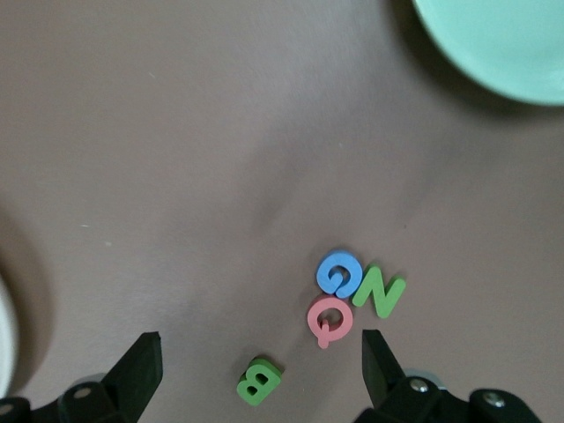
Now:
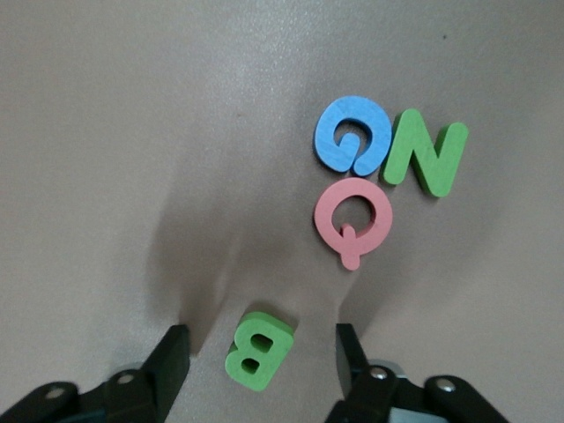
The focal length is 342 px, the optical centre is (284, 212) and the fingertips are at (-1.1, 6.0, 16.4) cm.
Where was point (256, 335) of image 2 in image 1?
[259, 374]
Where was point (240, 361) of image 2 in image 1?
[246, 387]
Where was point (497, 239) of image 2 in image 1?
[413, 346]
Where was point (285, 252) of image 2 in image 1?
[285, 329]
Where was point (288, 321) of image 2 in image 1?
[279, 368]
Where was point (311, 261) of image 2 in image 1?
[300, 338]
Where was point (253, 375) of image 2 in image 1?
[252, 396]
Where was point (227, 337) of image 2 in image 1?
[240, 370]
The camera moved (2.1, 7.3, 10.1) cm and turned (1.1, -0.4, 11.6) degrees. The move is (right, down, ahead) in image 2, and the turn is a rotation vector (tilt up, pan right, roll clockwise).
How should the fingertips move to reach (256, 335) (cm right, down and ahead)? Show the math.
Match in image 1: (259, 374)
Lens distortion: small
Corrected for the turn = (259, 374) rotated by (-1.1, 0.4, -11.6) degrees = (295, 384)
Shift in y = 384 - 335 = 49 px
Pixels from centre = 384 - 212 = 172 px
Depth = (focal length × move down - pixels from centre × move ahead) / shift = (342 × 7.3 - 172 × 10.1) / 49 = (2496.6 - 1737.2) / 49 = 759.4 / 49 = 15.5 cm
Right of the camera = (x - centre x) × depth / focal length = (256 - 284) × 15.5 / 342 = -1.3 cm
Down from the camera = (y - centre y) × depth / focal length = (335 - 212) × 15.5 / 342 = 5.6 cm
From the fingertips = (right, down, depth) - fingertips = (-1.3, 5.6, 15.5) - (-1.1, 6.0, 16.4) = (-0.2, -0.4, -0.9) cm
Would the fingertips close on that exact spot? yes
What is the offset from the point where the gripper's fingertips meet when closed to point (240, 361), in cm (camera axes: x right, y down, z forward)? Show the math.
Match in image 1: (246, 387)
Lens distortion: small
Corrected for the turn = (246, 387) rotated by (-1.1, 0.4, -11.6) degrees = (285, 399)
Shift in x = 285 - 240 = 45 px
Pixels from centre = 285 - 284 = 1 px
Depth = (focal length × move right - pixels from centre × move ahead) / shift = (342 × 2.1 - 1 × 10.1) / 45 = (718.2 - 10.1) / 45 = 708.1 / 45 = 15.7 cm
Right of the camera = (x - centre x) × depth / focal length = (240 - 284) × 15.7 / 342 = -2.0 cm
Down from the camera = (y - centre y) × depth / focal length = (361 - 212) × 15.7 / 342 = 6.8 cm
From the fingertips = (right, down, depth) - fingertips = (-2.0, 6.8, 15.7) - (-1.1, 6.0, 16.4) = (-0.9, 0.8, -0.7) cm
Would the fingertips close on that exact spot? yes
